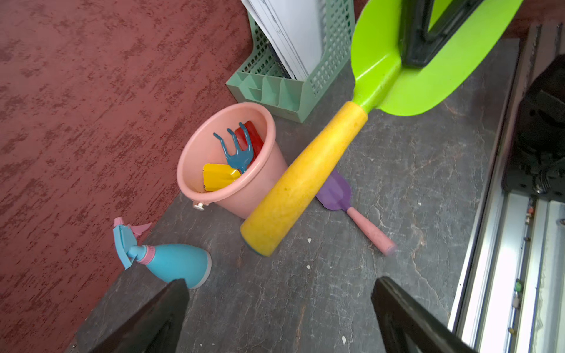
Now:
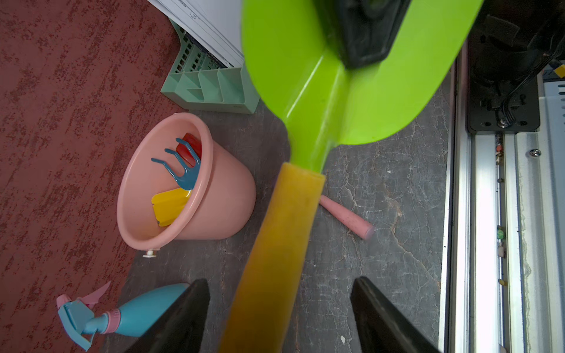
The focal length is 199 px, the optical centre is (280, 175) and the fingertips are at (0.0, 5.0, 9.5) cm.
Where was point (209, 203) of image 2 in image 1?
[254, 183]
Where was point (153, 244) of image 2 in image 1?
[204, 198]
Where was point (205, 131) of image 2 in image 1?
[271, 121]
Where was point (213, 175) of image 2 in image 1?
[267, 160]
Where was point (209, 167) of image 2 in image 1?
[269, 151]
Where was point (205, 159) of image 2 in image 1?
[268, 143]
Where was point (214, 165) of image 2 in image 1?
[271, 151]
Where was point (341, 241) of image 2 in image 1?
[361, 253]
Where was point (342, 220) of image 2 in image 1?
[367, 233]
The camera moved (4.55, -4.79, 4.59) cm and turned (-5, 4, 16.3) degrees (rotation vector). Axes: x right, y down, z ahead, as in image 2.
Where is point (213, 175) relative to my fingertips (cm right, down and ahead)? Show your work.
In image 1: (267, 160)
Lens distortion: small
Corrected for the turn = (267, 160) rotated by (5, -4, -16.3) degrees = (247, 149)
Disparity in x = 247 − 213 = 34 px
Pixels from centre = 247 − 280 = -33 px
Depth = (focal length × move right − pixels from centre × move ahead) ÷ disparity = (199 × 4.55 − (-33) × 4.59) ÷ 34 = (905.45 − (-151.47)) ÷ 34 = 1056.92 ÷ 34 = 31.1 cm
Right of the camera = (x − centre x) × depth ÷ focal length = (213 − 280) × 31.1 ÷ 199 = -10.5 cm
Down from the camera = (y − centre y) × depth ÷ focal length = (175 − 175) × 31.1 ÷ 199 = 0.0 cm
Offset = (right, down, depth) − fingertips = (-10.5, 0.0, 31.1) − (0.0, 5.0, 9.5) = (-10.5, -5.0, 21.6) cm
Would closing now pinch that exact spot? no
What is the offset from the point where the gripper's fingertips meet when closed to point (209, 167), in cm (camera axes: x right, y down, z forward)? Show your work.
In image 1: (269, 151)
Lens distortion: small
Corrected for the turn = (269, 151) rotated by (5, -4, -16.3) degrees = (246, 139)
Disparity in x = 246 − 209 = 37 px
Pixels from centre = 246 − 280 = -34 px
Depth = (focal length × move right − pixels from centre × move ahead) ÷ disparity = (199 × 4.55 − (-34) × 4.59) ÷ 37 = (905.45 − (-156.06)) ÷ 37 = 1061.51 ÷ 37 = 28.7 cm
Right of the camera ≈ -10.1 cm
Down from the camera ≈ -1.0 cm
Offset = (right, down, depth) − fingertips = (-10.1, -1.0, 28.7) − (0.0, 5.0, 9.5) = (-10.1, -6.0, 19.2) cm
Would closing now pinch that exact spot? no
